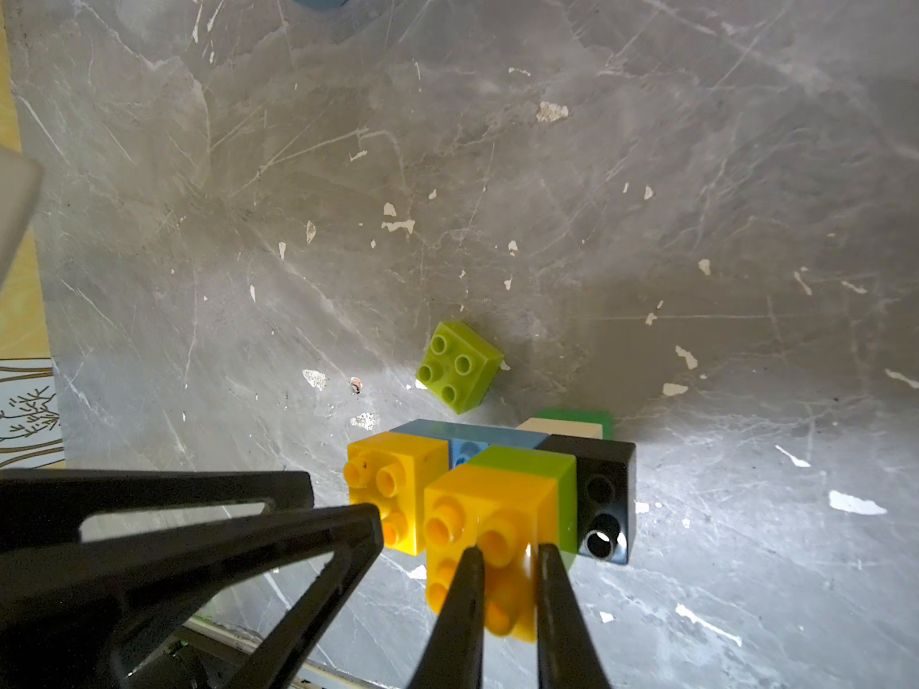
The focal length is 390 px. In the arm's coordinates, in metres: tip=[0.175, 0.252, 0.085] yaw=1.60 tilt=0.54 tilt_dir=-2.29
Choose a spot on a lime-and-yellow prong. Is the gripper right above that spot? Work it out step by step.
Lime-and-yellow prong: pixel (494, 525)
Going straight down, the gripper lands at: (508, 565)
Gap right in the picture ≈ 0.001 m
Gap up in the picture ≈ 0.016 m
Picture right, in the arm's axes = (cos(yaw), sin(yaw)) = (cos(1.60), sin(1.60)) = (-0.029, 1.000)
Picture up, in the arm's axes = (-sin(yaw), cos(yaw)) = (-1.000, -0.029)
Move = gap right × picture right + gap up × picture up = 0.001 × (-0.029, 1.000) + 0.016 × (-1.000, -0.029) = (-0.016, 0.001) m
Target = tip + move = (0.175, 0.252) + (-0.016, 0.001) = (0.159, 0.253) m
Distance to move = √((-0.016)² + 0.001²) = 0.016 m
Lined up (within 0.02 m)? 0.016 < 0.02, so yes
